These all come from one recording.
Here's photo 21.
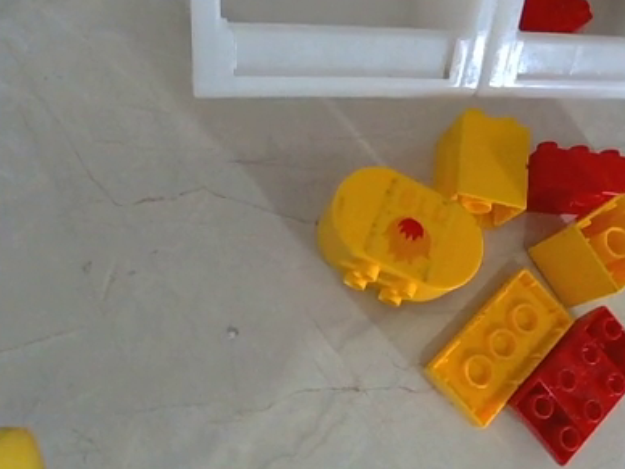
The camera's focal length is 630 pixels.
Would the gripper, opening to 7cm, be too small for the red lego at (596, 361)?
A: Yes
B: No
B
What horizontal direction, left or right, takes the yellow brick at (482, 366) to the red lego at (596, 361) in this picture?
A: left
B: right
B
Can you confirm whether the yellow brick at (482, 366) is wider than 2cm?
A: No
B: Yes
B
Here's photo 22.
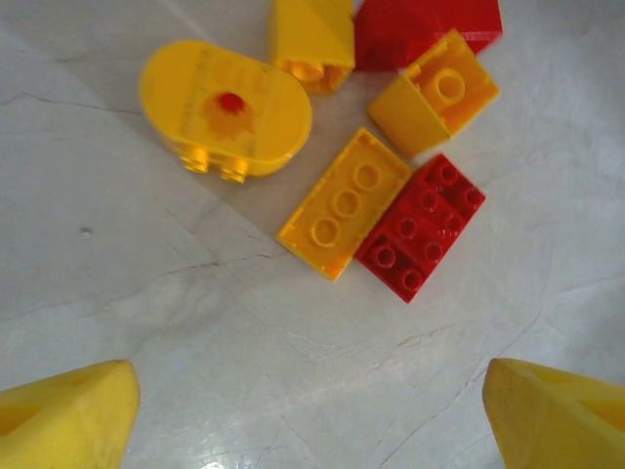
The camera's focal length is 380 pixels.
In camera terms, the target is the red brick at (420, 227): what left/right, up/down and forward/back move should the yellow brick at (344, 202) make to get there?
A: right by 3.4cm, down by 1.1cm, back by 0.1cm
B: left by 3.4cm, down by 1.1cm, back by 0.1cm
A
